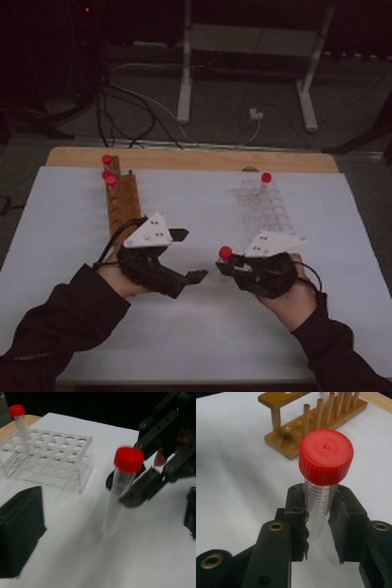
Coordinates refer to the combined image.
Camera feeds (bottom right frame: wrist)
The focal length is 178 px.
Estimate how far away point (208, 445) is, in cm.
31.4
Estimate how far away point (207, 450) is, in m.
0.306
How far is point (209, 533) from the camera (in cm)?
21.5
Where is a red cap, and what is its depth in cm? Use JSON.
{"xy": [326, 456], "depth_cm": 5.6}
